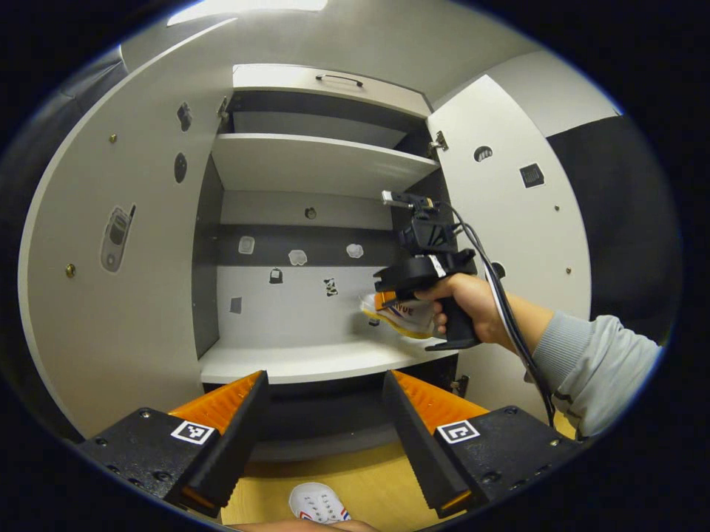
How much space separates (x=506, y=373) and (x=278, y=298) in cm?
52.1

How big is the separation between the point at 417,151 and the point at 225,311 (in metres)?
0.65

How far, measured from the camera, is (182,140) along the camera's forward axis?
0.16m

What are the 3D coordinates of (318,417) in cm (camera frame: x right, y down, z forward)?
(-7.2, 40.4, 44.1)

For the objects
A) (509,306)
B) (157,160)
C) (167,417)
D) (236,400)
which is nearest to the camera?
(167,417)

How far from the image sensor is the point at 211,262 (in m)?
0.42

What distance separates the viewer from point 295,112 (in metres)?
0.42

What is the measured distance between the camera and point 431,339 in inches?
19.30

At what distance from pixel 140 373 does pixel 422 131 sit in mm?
691

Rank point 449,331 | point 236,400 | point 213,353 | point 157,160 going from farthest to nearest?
1. point 213,353
2. point 449,331
3. point 157,160
4. point 236,400

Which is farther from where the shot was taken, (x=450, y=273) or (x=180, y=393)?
(x=450, y=273)

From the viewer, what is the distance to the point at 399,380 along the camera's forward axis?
130 millimetres

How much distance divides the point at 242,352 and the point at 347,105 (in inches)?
25.11

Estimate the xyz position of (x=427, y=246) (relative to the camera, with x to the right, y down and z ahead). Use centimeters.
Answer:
(10.0, -3.0, 31.5)

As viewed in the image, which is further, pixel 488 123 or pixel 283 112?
pixel 283 112

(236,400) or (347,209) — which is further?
(347,209)

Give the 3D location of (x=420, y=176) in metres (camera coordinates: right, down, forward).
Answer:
(0.162, -0.240, 0.517)

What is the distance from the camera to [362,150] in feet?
1.31

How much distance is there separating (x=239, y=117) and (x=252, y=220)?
29.7 centimetres

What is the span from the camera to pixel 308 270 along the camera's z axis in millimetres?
579

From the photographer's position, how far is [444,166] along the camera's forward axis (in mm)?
442

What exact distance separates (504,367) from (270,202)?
0.64 m

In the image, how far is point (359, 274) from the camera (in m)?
0.64
